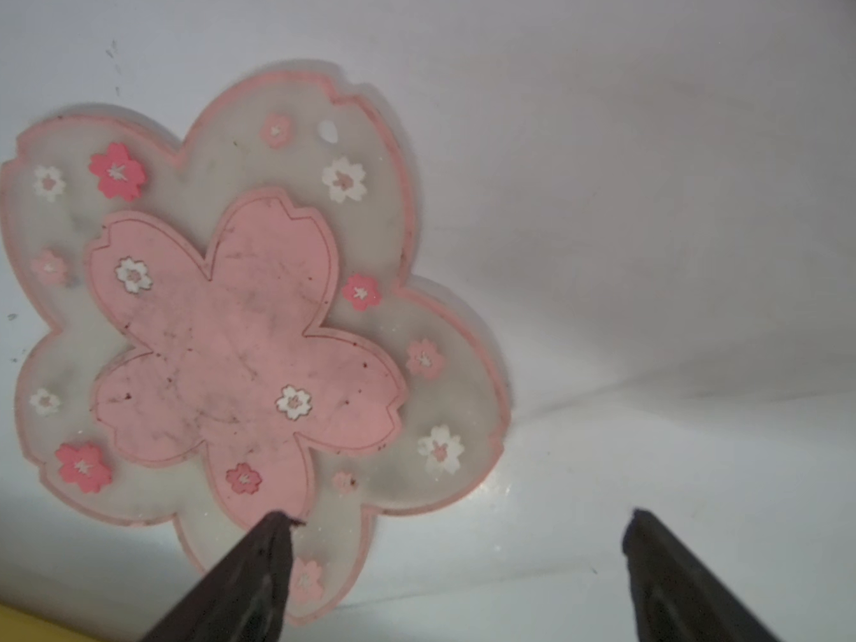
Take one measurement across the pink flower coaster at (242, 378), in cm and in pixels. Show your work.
Real span ≈ 14.7 cm
Edges: (133, 124), (342, 596)
Span in the image = √((342 - 133)² + (596 - 124)²) = 516 px
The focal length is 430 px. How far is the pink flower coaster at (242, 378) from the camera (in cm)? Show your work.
Distance from the camera = focal length × real span / span in the image = 430 × 14.7 / 516 = 12.2 cm
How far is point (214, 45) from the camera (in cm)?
10.6
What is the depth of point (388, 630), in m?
0.144
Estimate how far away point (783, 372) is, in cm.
10.9
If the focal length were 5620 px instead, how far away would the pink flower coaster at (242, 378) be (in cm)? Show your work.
Distance from the camera = focal length × real span / span in the image = 5620 × 14.7 / 516 = 160.1 cm
